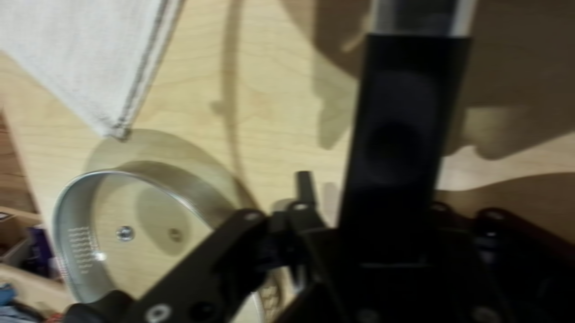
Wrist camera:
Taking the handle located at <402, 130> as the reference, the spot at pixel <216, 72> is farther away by 10 centimeters.
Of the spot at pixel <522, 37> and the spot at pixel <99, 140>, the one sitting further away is the spot at pixel <99, 140>.
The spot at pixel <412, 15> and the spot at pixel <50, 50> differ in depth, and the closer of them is the spot at pixel <412, 15>.
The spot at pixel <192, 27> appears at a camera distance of 20 centimeters.
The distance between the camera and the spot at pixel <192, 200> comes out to 21 centimeters.
